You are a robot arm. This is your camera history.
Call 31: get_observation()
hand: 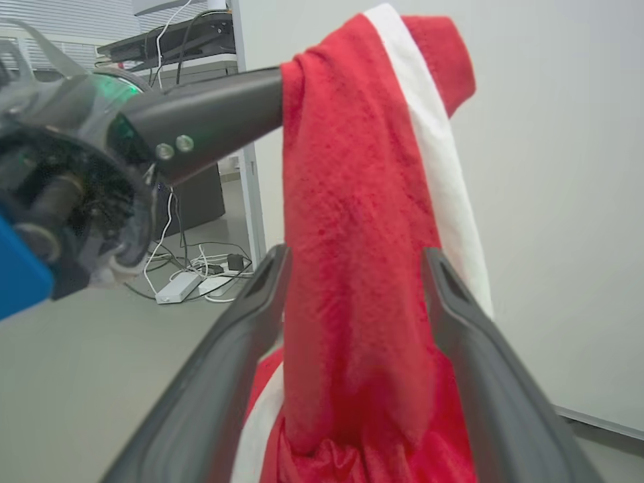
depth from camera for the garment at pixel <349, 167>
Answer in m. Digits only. 0.102
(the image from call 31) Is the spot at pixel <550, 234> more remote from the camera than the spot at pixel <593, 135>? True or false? True.
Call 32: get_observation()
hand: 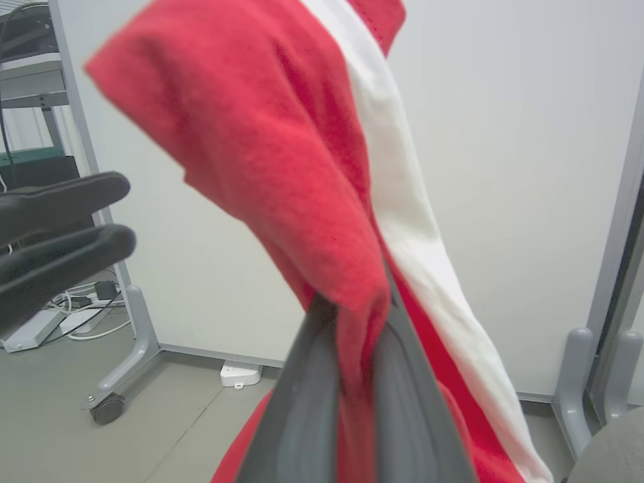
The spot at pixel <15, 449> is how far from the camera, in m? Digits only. 0.717
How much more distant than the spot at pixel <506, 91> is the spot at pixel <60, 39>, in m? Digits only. 0.213
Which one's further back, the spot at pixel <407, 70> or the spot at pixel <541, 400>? spot at pixel <541, 400>
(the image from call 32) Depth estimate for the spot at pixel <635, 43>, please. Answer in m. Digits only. 0.367
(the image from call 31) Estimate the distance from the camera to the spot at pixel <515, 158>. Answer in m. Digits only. 0.496
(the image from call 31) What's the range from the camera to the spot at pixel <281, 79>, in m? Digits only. 0.101
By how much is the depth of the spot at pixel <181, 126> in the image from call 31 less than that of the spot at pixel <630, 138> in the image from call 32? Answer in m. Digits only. 0.312
